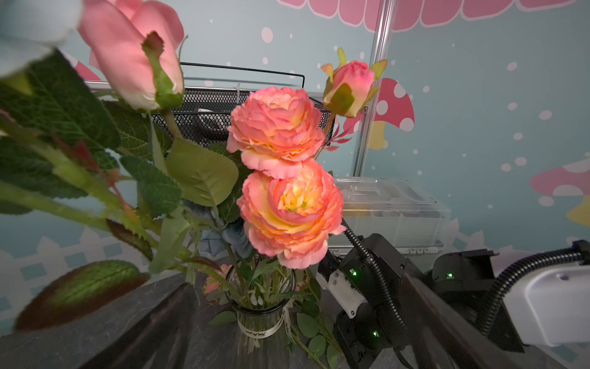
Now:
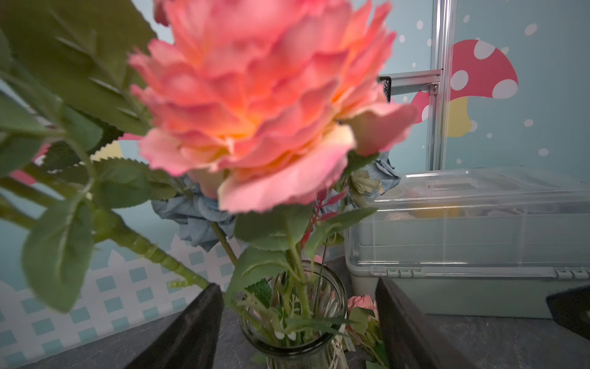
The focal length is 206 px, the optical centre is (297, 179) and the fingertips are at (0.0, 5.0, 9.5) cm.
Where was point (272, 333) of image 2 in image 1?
[248, 300]
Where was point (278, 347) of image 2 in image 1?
[251, 309]
